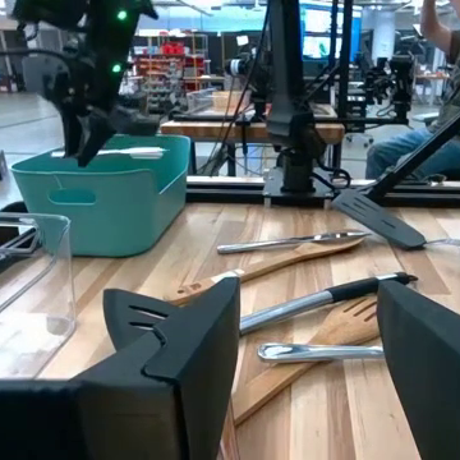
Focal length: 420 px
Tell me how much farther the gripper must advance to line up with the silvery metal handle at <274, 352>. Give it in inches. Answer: 7.9 in
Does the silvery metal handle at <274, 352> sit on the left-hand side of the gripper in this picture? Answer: yes
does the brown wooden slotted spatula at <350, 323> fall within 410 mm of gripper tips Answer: yes
